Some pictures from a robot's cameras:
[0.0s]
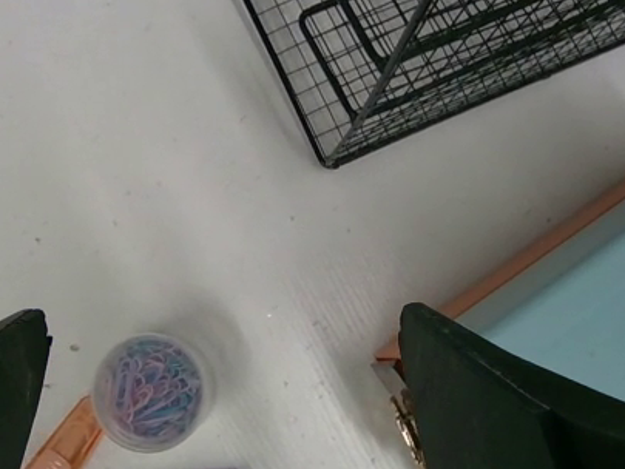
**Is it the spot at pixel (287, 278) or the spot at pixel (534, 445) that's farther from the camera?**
The spot at pixel (287, 278).

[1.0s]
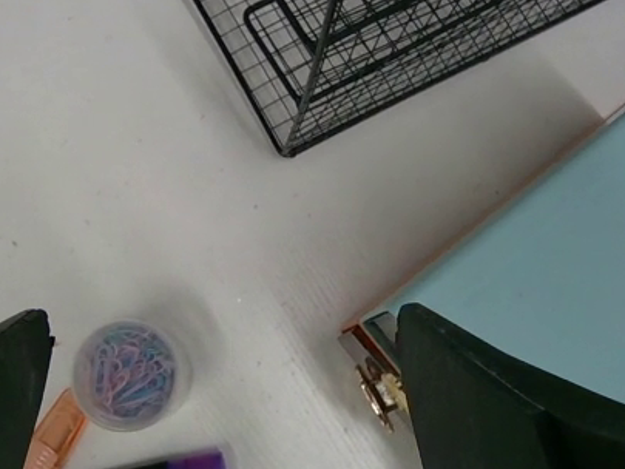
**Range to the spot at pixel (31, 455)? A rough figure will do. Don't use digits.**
Three hundred thirty-six millimetres.

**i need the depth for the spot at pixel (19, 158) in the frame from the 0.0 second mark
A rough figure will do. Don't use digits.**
Three hundred sixty-seven millimetres.

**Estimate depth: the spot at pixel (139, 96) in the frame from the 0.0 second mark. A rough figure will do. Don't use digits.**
Three hundred eighty-one millimetres.

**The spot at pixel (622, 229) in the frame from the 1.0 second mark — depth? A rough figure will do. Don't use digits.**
Two hundred fifty-one millimetres.

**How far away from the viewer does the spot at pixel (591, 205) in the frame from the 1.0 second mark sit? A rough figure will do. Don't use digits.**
Two hundred fifty-two millimetres.

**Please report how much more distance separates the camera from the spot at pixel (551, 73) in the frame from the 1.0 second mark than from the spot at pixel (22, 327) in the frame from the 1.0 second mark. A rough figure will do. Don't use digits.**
Three hundred three millimetres.

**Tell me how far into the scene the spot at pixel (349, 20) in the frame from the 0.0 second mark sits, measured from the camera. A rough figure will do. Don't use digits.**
Four hundred millimetres.

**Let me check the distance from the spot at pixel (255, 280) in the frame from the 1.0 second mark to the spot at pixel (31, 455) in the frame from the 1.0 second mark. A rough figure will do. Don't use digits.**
One hundred sixty-eight millimetres.

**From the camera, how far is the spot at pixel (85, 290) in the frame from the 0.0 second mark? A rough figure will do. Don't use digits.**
Three hundred fifty-four millimetres.

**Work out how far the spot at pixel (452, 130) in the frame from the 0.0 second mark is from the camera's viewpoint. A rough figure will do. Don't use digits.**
Three hundred ninety-three millimetres.

